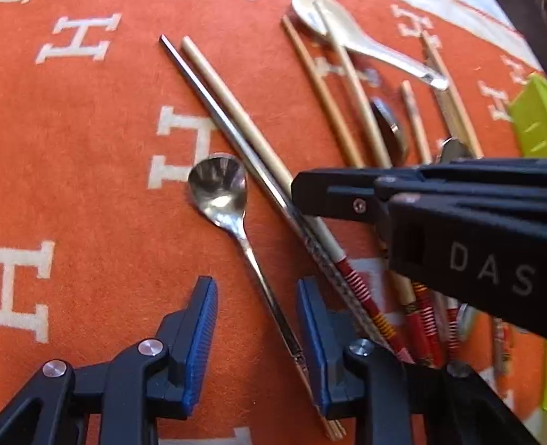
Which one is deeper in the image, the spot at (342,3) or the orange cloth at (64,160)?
the spot at (342,3)

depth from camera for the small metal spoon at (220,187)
14.8cm

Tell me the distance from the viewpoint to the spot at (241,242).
14.5cm

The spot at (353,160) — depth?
17.1cm

